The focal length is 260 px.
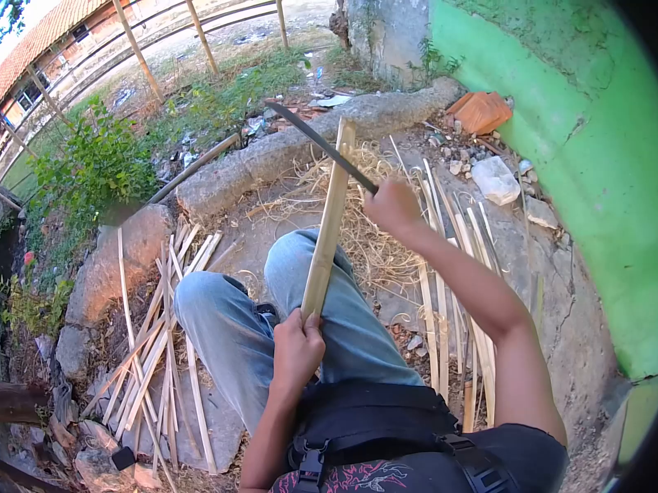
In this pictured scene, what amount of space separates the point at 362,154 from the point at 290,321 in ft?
2.824

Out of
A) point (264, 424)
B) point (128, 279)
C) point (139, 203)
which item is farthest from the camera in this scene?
point (139, 203)

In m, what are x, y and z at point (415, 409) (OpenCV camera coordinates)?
(0.128, 0.228, 0.290)

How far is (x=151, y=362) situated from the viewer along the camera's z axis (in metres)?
0.684

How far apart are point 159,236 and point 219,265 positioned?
32.2 centimetres

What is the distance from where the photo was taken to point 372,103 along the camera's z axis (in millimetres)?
1200

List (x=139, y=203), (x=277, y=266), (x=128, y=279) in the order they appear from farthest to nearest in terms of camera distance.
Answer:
(x=139, y=203) > (x=128, y=279) > (x=277, y=266)

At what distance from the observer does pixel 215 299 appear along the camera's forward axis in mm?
376

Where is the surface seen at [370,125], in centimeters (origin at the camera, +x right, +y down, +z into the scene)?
(21.9, -60.2, 116.1)

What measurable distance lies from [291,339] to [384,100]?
4.393ft

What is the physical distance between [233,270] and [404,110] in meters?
1.174

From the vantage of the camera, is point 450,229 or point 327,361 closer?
point 327,361

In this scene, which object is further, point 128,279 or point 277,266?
point 128,279

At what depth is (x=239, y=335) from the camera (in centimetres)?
37.7

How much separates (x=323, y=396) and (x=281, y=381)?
0.094m

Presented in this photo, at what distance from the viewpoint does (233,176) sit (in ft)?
3.348

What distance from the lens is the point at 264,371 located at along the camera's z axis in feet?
1.237

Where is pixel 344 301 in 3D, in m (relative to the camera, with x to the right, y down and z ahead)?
(0.025, 0.087, 0.393)

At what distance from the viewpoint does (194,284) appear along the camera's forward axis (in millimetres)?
374

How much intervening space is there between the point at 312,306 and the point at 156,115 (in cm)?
299.3

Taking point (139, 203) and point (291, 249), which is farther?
point (139, 203)

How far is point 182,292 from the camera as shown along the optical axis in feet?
1.224

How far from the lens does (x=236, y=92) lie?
127.0 centimetres
